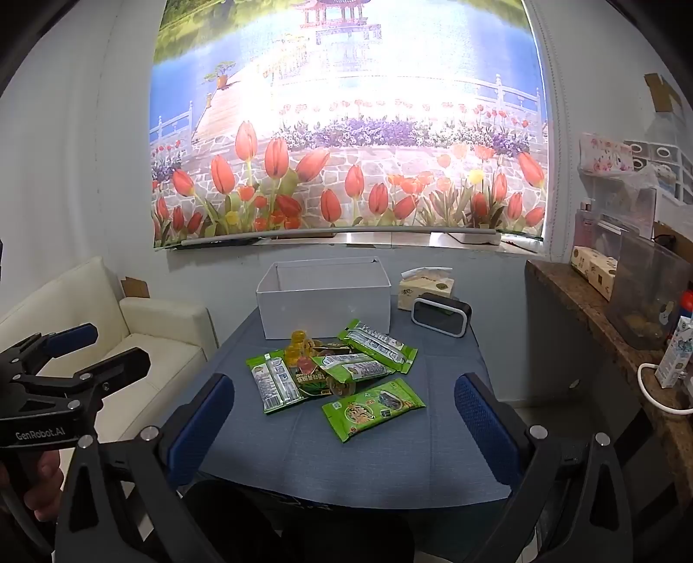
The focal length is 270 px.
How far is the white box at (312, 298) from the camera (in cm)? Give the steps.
Physical size: about 28.0 cm
Edge pixels: (257, 302), (390, 294)
Size in the image = sqrt((390 - 257)^2 + (302 - 294)^2) = 133 px
Distance = focal length * physical size / size in the image = 270 * 28.0 / 133 = 56.8 cm
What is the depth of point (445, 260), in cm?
78.0
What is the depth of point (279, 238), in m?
0.905
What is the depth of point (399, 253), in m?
0.801
